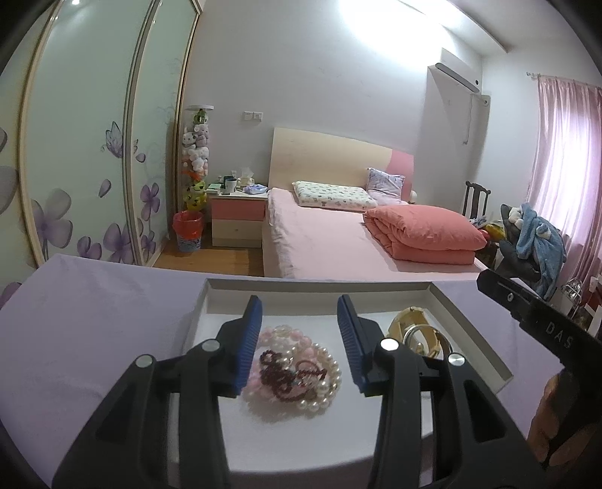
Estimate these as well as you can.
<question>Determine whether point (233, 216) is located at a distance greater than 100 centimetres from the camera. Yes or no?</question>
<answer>Yes.</answer>
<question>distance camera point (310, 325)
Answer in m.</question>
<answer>0.251 metres.</answer>
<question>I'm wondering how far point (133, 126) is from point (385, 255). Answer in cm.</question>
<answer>158.5 centimetres.</answer>
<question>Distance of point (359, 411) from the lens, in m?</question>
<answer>0.157 metres.</answer>
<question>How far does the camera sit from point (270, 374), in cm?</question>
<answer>17.0 centimetres.</answer>
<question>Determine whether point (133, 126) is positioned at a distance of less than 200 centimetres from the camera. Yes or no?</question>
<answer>Yes.</answer>
